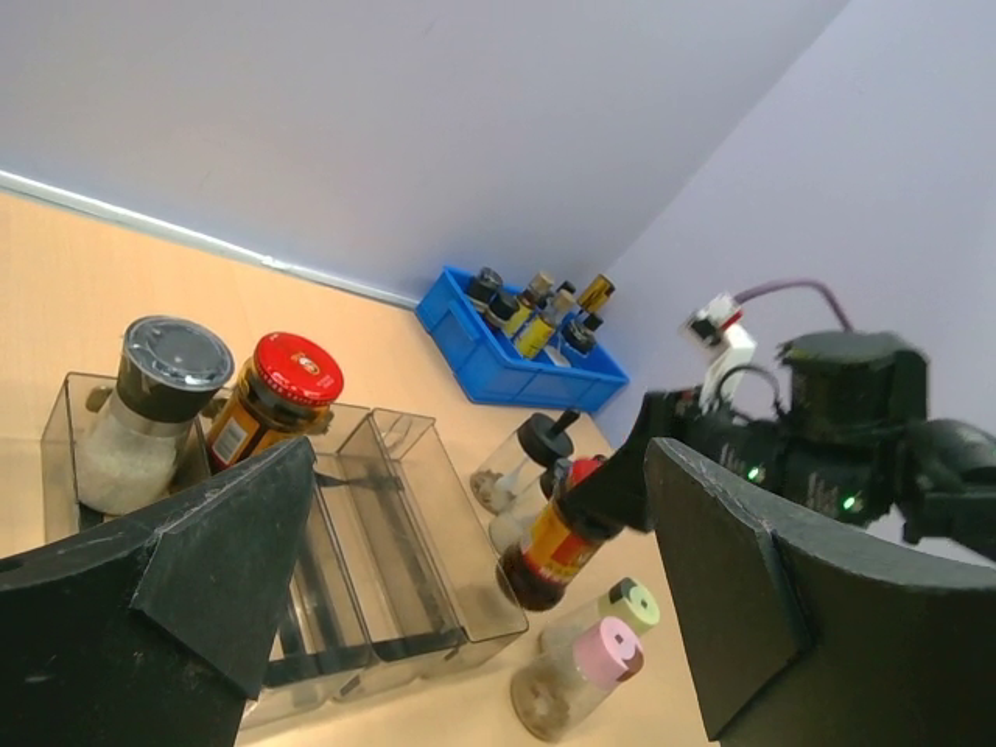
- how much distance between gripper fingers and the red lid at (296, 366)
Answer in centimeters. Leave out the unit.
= 29.8
